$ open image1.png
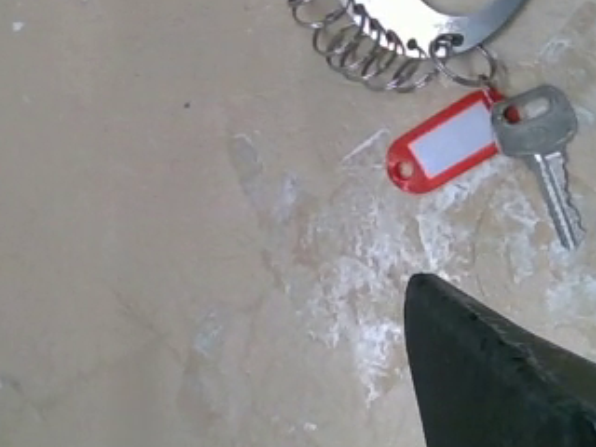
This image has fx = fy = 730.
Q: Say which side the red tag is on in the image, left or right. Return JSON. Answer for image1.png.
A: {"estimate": "right"}
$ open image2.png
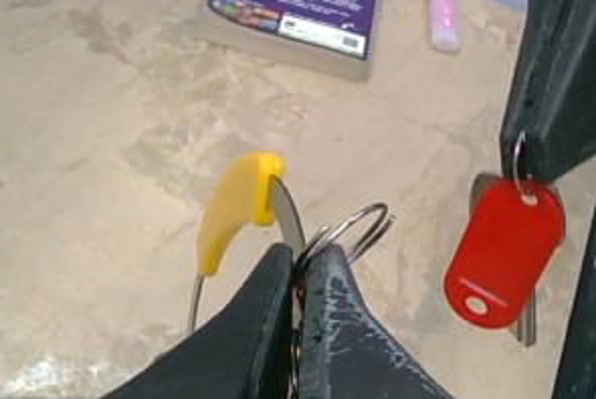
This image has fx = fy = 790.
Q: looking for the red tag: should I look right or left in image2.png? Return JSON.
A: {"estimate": "right"}
